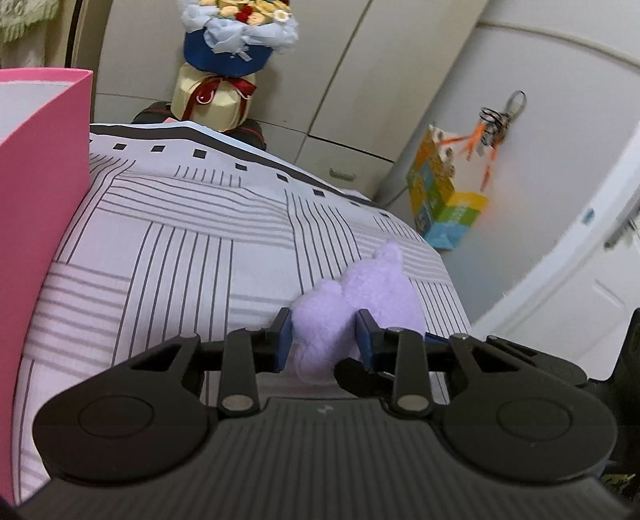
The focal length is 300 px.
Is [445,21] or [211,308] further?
[445,21]

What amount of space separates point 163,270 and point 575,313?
84.6 centimetres

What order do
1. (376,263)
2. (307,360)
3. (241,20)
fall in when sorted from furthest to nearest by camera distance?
(241,20)
(376,263)
(307,360)

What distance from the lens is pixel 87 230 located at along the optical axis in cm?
18.1

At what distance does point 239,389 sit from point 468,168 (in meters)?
0.677

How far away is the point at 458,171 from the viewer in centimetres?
58.3

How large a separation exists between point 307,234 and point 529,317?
651 mm

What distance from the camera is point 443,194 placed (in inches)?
23.93

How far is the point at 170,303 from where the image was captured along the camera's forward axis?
0.182m

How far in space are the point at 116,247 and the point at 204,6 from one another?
1.611 ft

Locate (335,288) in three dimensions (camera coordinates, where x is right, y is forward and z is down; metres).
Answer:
(0.007, 0.167, 0.023)

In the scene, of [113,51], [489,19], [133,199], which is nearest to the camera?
[133,199]

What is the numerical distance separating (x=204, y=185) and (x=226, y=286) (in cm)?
12.2

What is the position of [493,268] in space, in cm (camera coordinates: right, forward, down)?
(37.9, 58.6, 4.7)

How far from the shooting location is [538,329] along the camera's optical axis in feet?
1.963

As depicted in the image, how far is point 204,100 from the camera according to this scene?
55.3 centimetres

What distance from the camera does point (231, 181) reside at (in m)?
0.308

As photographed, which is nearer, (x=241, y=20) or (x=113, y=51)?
(x=241, y=20)

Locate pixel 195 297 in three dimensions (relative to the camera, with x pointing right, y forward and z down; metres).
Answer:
(-0.089, 0.193, 0.035)

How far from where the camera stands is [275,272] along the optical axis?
0.237 metres

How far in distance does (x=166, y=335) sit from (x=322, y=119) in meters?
0.844

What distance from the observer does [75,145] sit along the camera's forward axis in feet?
0.512

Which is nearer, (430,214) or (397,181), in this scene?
(430,214)
